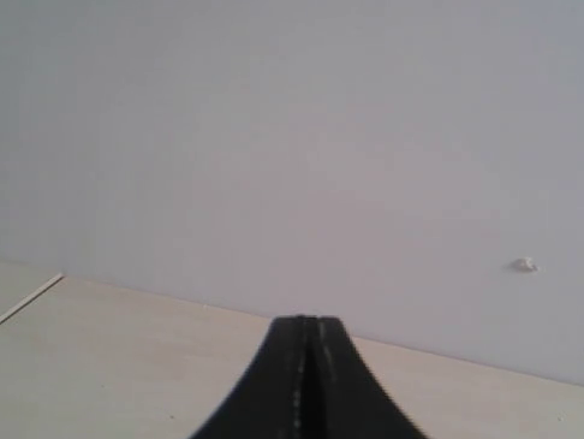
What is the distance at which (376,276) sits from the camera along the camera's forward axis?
2.025 ft

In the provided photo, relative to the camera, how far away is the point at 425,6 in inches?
19.74

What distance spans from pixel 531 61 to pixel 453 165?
11.2 cm

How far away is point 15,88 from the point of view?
2.044 feet

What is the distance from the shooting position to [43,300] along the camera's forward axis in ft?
2.168

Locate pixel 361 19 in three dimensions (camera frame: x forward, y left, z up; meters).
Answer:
(0.518, -0.061, 0.176)

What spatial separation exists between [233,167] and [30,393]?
0.271m

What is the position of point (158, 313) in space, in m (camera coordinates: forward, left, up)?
(0.659, 0.147, -0.103)

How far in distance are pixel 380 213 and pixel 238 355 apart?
200mm

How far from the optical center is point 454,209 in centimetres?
57.0

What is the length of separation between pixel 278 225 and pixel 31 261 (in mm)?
310

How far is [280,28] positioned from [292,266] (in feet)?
0.806

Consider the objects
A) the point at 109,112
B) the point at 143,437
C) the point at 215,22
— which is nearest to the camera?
the point at 143,437

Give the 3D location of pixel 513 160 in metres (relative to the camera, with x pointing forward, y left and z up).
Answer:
(0.538, -0.203, 0.054)

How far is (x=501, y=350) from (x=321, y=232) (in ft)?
0.738

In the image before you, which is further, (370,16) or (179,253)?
(179,253)

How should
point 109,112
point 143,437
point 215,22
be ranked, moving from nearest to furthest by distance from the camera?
point 143,437, point 215,22, point 109,112

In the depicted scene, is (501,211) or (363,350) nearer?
(501,211)

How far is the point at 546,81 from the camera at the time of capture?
0.505 metres

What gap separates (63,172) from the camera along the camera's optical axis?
2.140 ft

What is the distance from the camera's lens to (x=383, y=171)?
570 mm

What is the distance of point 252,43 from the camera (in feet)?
1.800

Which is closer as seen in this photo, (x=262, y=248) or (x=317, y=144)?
(x=317, y=144)
